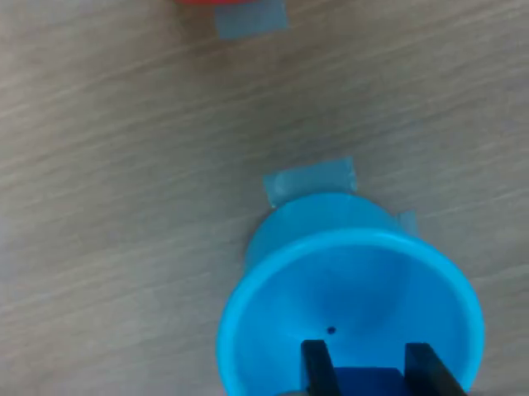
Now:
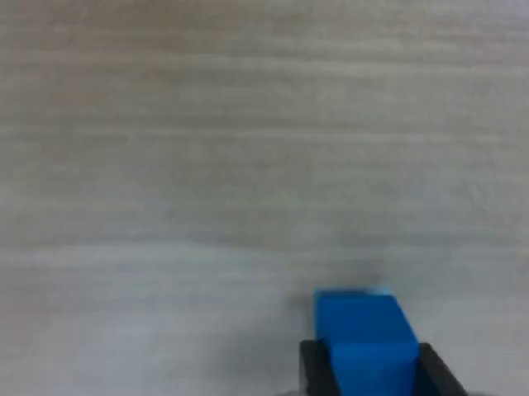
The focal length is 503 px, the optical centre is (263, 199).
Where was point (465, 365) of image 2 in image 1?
out of view
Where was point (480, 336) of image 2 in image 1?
out of view
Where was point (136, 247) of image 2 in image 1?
out of view
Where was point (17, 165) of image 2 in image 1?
[519, 213]
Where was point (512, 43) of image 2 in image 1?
out of view
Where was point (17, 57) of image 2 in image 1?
[522, 152]
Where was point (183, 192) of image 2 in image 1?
out of view
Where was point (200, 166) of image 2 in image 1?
out of view
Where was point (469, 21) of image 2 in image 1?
out of view
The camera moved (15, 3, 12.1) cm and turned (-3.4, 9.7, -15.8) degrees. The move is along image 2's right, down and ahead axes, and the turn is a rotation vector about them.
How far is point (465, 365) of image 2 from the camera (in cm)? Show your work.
Match in image 1: out of view, so can't triangulate
Estimated depth ≈ 19.3 cm
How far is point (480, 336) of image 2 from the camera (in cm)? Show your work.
Match in image 1: out of view, so can't triangulate
Estimated depth ≈ 18.8 cm
